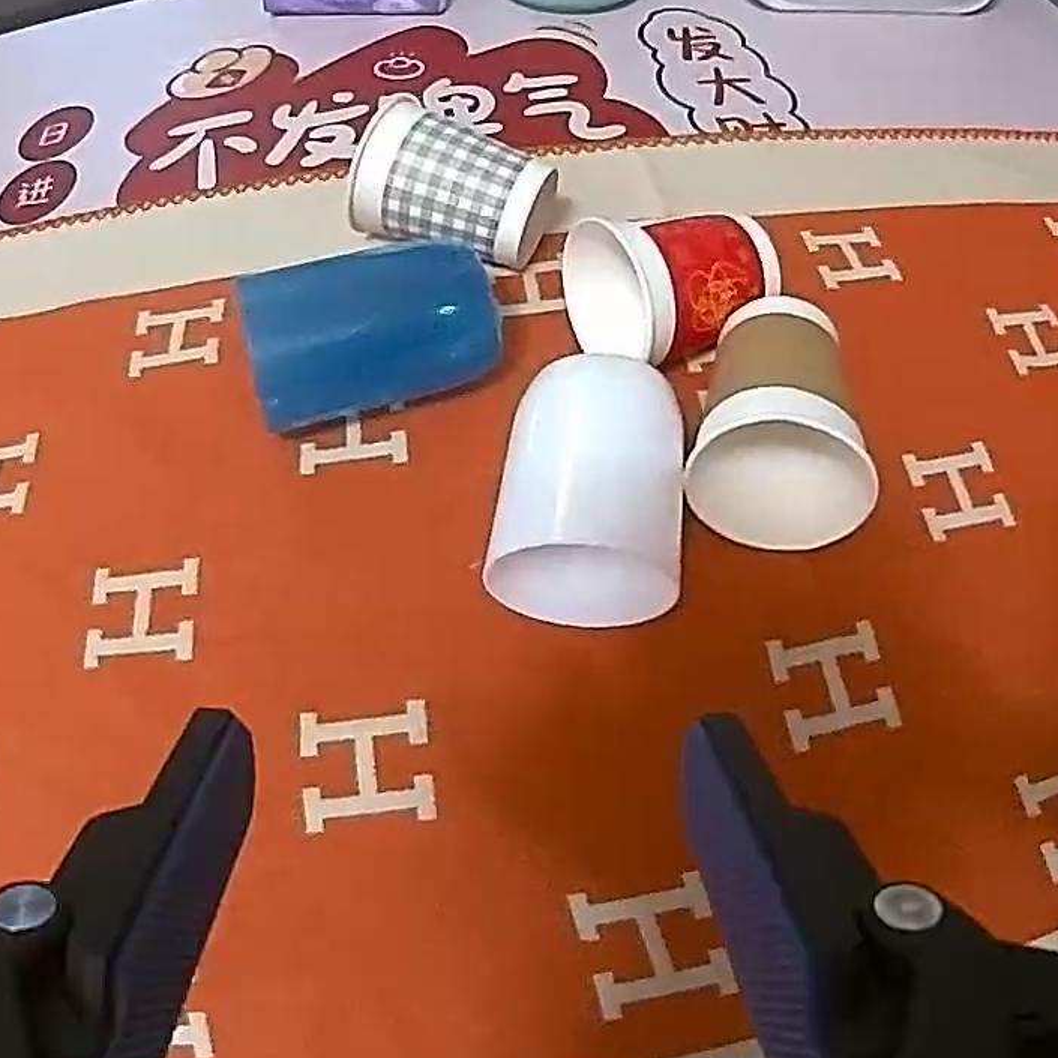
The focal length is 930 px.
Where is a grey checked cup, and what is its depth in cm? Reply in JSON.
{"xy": [444, 177], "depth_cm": 41.6}
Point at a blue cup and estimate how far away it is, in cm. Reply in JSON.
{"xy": [365, 332], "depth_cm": 36.8}
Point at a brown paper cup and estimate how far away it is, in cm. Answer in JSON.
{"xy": [779, 429], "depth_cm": 33.2}
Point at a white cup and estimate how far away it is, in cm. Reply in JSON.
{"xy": [587, 500], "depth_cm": 31.5}
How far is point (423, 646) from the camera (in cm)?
34.5
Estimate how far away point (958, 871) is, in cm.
28.2
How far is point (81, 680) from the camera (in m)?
0.340
